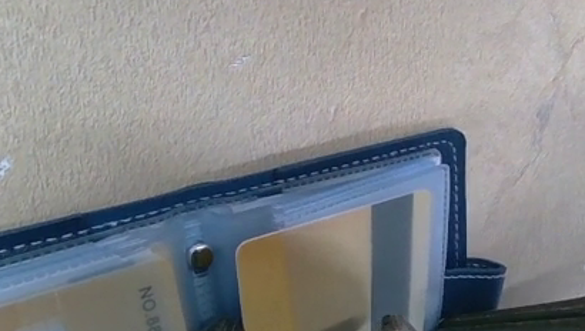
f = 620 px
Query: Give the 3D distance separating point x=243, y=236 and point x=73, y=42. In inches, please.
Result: Estimated: 2.1in.
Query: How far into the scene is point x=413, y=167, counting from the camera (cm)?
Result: That's 16.2cm.
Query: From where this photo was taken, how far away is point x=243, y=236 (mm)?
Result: The depth is 143mm.
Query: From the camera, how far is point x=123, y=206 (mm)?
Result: Depth: 134mm.
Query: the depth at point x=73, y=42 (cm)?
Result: Approximately 12.5cm.
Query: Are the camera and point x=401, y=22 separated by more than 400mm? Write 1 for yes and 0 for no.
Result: 0
